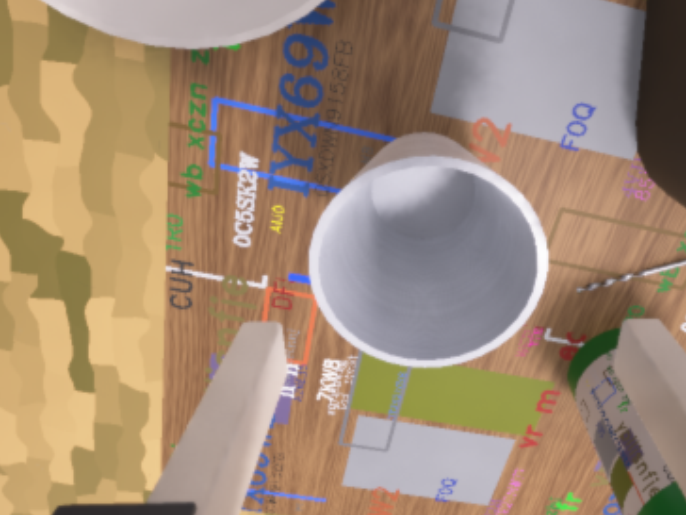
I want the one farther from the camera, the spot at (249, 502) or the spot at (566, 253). the spot at (249, 502)
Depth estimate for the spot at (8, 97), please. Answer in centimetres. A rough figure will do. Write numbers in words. twenty-three centimetres
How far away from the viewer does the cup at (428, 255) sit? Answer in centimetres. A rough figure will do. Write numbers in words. twenty-two centimetres
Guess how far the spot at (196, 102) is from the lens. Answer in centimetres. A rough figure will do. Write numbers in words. twenty-two centimetres
